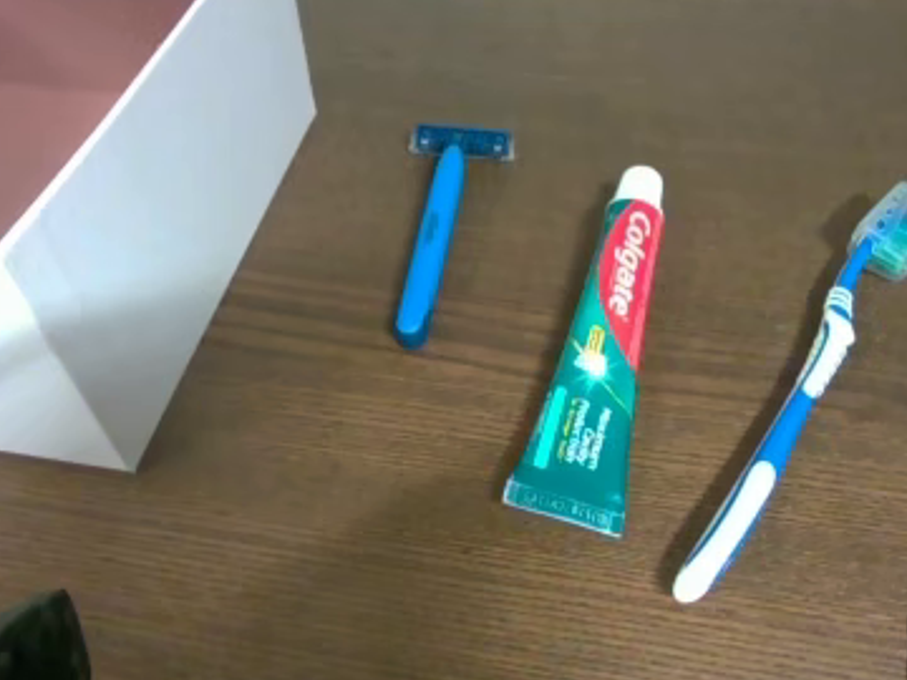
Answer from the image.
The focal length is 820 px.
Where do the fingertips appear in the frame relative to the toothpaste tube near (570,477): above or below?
below
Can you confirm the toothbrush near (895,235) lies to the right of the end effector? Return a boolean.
true
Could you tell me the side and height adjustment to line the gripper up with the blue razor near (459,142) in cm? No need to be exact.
left: 1 cm, then up: 0 cm
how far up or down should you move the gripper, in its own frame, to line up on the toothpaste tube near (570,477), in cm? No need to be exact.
down: 6 cm
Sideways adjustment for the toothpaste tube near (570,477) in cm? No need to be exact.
right: 3 cm
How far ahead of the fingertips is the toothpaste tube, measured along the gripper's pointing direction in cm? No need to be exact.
approx. 13 cm
